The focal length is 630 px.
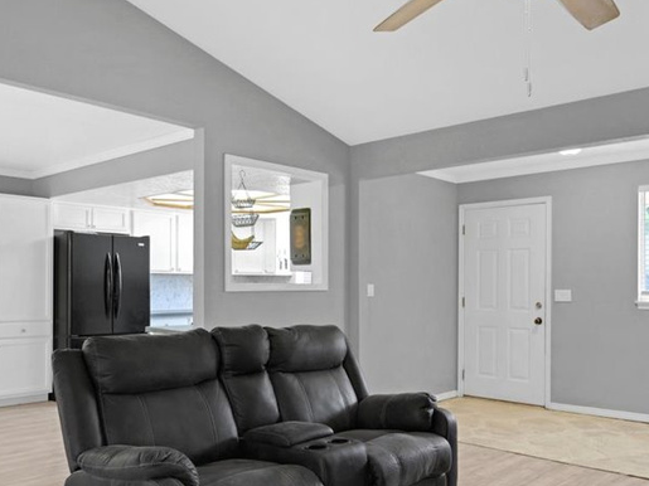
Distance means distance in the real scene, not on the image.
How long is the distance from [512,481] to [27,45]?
3598 mm

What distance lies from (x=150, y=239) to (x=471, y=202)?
3.56 m

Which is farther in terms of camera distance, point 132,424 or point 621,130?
point 621,130

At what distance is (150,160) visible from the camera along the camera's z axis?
550 cm

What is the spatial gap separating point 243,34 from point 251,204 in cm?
157

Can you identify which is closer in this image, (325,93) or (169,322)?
(325,93)

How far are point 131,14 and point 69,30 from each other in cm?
43

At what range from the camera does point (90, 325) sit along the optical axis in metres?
6.39

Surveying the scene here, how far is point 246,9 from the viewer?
3595 millimetres

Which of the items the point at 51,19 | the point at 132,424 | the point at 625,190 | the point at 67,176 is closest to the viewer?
the point at 132,424

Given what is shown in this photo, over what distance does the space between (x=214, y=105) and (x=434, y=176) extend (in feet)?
9.24

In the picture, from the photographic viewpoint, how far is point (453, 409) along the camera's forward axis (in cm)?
581

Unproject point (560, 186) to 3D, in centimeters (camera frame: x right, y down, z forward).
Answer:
(224, -52, 593)

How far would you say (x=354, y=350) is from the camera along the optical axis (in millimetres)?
5026

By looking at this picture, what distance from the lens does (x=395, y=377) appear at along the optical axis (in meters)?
5.64

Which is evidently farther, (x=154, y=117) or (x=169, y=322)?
(x=169, y=322)

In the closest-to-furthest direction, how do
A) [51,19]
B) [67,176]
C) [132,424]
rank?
[132,424] < [51,19] < [67,176]

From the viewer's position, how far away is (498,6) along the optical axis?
325 cm

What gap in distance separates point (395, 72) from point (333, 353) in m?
1.79

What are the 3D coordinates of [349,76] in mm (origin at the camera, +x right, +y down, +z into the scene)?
(170, -1068, 4133)

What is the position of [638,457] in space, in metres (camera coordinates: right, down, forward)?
(2.19, 1.50, 4.21)

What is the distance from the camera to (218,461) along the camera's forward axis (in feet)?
9.04

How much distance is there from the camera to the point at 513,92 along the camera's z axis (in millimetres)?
3944
